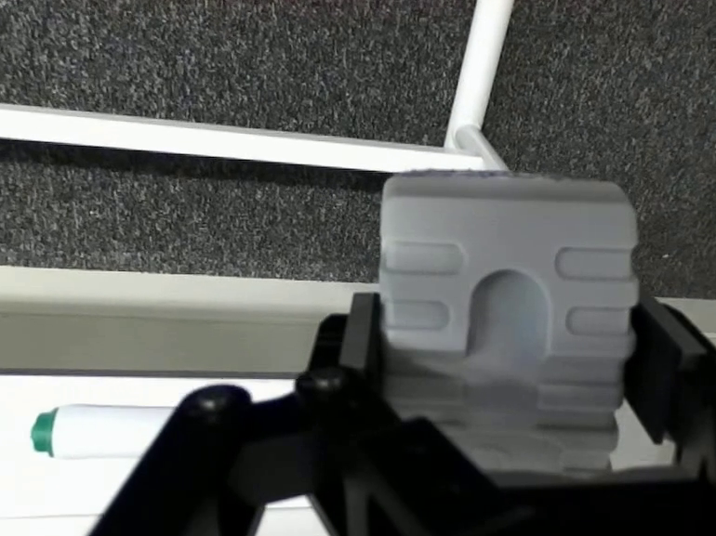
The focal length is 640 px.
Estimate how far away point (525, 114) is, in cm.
88.1
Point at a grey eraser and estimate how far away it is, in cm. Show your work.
Position in the image: (510, 307)
Edge pixels: (383, 319), (629, 325)
Size in pixels = sqrt((629 - 383)^2 + (325 - 319)^2) = 246 px
Actual size: about 6.0 cm
Depth = focal length * actual size / size in pixels = 640 * 6.0 / 246 = 15.6 cm
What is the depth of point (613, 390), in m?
0.159
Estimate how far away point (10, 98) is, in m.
0.755
